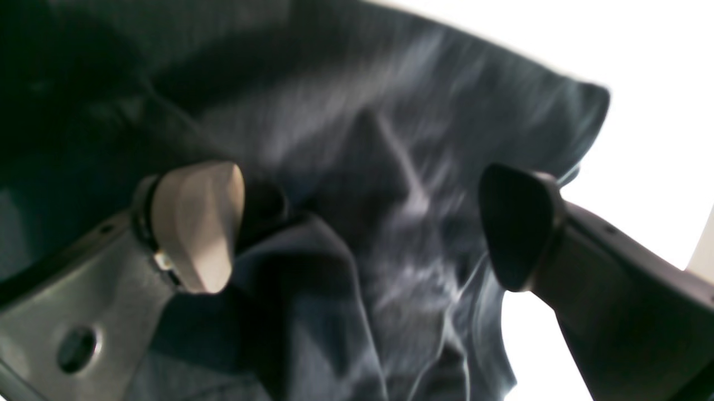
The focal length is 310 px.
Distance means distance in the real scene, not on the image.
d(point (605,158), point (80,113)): 10.3 in
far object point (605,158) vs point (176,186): point (605,158)
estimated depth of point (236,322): 4.6 in
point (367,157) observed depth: 5.8 in
